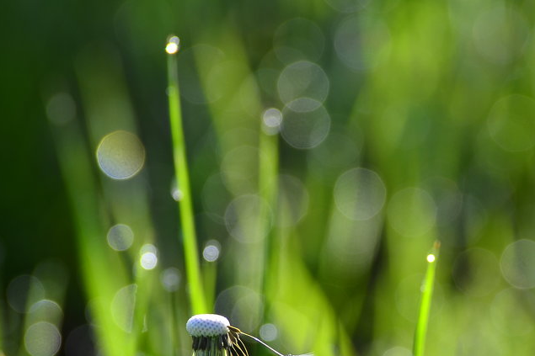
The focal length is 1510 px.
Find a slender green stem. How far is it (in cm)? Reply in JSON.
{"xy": [184, 182], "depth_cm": 31.3}
